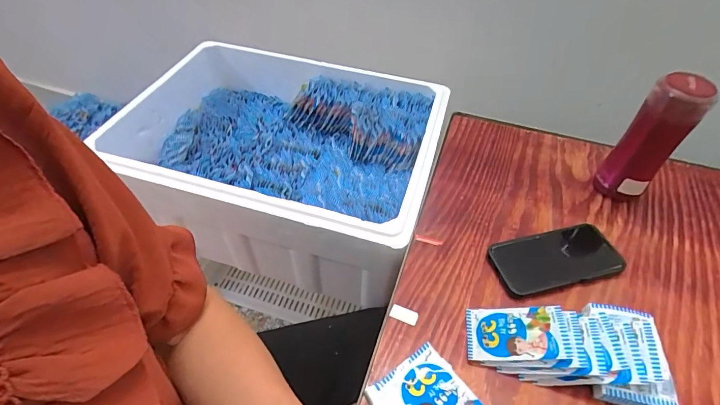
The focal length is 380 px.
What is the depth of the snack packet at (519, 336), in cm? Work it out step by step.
Edge pixels: (466, 335), (570, 332)
True size ≈ 11.7 cm
Size in pixels = √((570 − 466)² + (335 − 332)²) = 104 px
Depth = focal length × true size ÷ size in pixels = 380 × 11.7 ÷ 104 = 42.8 cm
